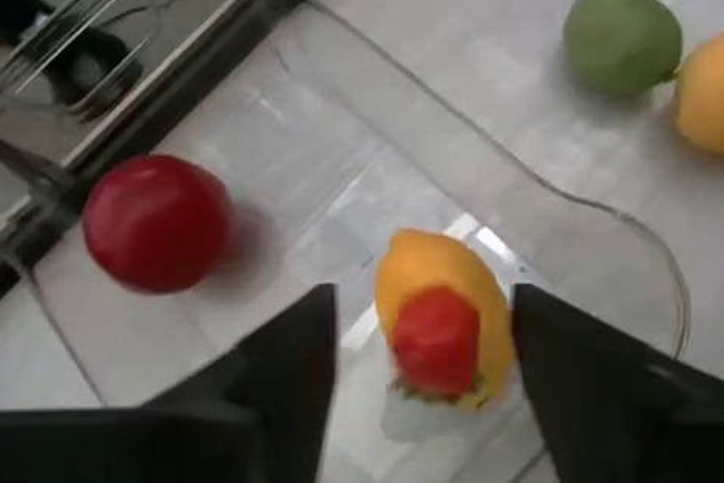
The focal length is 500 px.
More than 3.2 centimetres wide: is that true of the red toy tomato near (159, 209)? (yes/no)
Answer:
yes
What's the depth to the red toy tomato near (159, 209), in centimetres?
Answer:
22.5 centimetres
